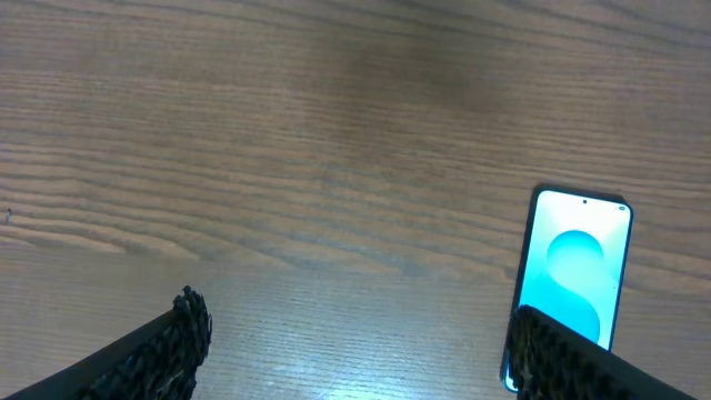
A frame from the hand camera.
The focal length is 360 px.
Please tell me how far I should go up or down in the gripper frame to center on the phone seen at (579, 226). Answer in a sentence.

The up/down offset of the phone seen at (579, 226) from the tool axis, in the gripper frame, is 7 centimeters down.

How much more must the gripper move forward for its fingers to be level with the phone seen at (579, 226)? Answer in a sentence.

The along-axis distance from the fingertips to the phone seen at (579, 226) works out to 17 centimeters.

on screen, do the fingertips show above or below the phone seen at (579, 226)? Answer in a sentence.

In the picture, the fingertips are below the phone seen at (579, 226).

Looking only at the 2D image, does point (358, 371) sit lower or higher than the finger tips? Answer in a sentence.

Point (358, 371) is lower in the 2D image.

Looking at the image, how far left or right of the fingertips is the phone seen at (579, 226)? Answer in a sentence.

Compared with the fingertips, the phone seen at (579, 226) sits off to the side by 17 centimeters to the right.

